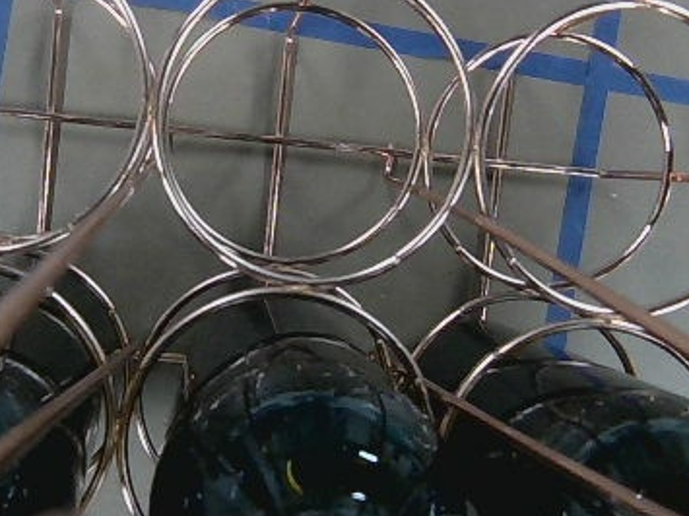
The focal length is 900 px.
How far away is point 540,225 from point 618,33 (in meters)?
0.08

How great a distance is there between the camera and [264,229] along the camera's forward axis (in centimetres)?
35.0

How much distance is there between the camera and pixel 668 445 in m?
0.22

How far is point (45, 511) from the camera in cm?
21.2

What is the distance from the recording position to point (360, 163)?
0.35 m

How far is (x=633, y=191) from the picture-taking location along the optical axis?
0.37 meters

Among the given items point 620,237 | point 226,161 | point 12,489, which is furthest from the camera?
point 620,237

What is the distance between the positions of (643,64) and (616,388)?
17.2 cm

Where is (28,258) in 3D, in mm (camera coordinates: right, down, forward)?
(-120, 0, 335)

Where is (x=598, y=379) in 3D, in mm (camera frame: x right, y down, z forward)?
(71, 34, 256)

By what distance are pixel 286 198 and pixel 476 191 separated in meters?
0.07

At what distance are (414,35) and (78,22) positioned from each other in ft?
0.43

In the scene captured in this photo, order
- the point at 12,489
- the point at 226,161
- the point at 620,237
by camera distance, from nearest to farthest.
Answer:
the point at 12,489 → the point at 226,161 → the point at 620,237

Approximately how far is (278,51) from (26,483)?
0.20m

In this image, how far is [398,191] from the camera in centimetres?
35.7

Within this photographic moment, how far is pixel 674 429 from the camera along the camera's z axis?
22.1cm

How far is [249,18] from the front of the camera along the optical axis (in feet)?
1.12

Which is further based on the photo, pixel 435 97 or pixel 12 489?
pixel 435 97

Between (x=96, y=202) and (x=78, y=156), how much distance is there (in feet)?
0.06

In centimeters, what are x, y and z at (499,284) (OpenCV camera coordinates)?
(6.2, 1.0, 36.3)

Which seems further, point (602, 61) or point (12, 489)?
point (602, 61)

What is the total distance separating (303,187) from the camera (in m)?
0.35
